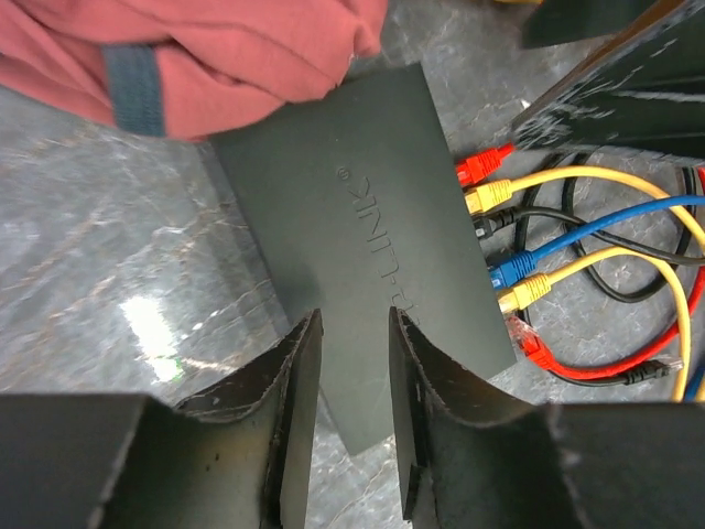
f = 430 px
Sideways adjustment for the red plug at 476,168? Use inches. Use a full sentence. For the fingers to line up with the red plug at 476,168, the hand should shift 2.4 inches right.
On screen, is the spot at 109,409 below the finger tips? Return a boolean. True.
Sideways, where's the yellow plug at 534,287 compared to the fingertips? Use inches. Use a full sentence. The side offset from the fingertips to the yellow plug at 534,287 works out to 3.8 inches right.
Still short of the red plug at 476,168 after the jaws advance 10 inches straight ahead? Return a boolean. false
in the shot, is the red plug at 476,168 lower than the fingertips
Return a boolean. False.
